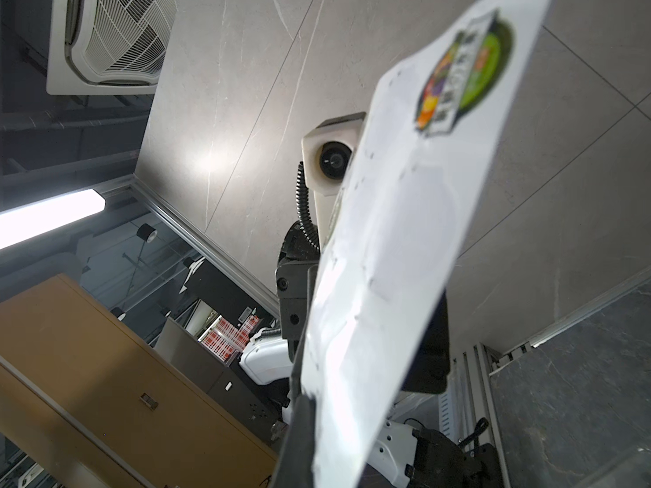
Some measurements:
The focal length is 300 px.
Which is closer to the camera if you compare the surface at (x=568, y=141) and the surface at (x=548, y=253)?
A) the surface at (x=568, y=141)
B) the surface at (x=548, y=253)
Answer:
A) the surface at (x=568, y=141)
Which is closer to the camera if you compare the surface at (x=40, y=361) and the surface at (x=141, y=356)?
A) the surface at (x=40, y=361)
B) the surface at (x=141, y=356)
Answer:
A) the surface at (x=40, y=361)
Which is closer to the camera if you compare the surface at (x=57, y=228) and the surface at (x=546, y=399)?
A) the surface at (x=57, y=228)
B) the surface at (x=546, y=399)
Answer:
B) the surface at (x=546, y=399)
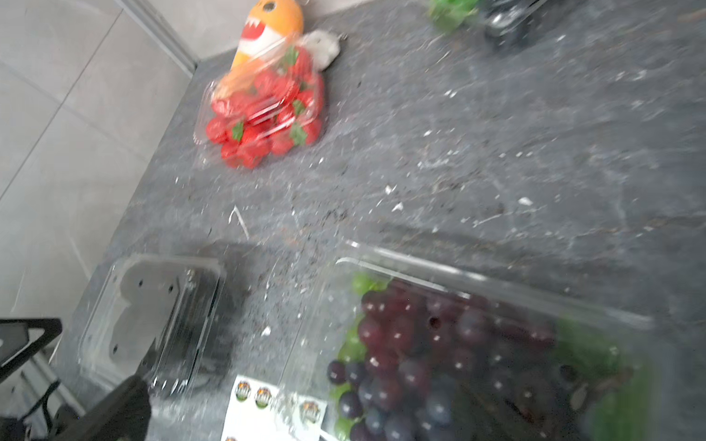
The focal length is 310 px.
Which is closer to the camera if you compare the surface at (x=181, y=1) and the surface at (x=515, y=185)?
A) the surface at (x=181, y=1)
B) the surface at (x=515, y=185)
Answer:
B) the surface at (x=515, y=185)
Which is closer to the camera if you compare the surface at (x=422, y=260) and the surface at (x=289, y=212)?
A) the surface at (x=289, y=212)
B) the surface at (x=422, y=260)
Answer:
B) the surface at (x=422, y=260)
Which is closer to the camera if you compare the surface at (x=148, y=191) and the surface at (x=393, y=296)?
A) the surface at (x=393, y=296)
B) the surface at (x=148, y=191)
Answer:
A) the surface at (x=393, y=296)
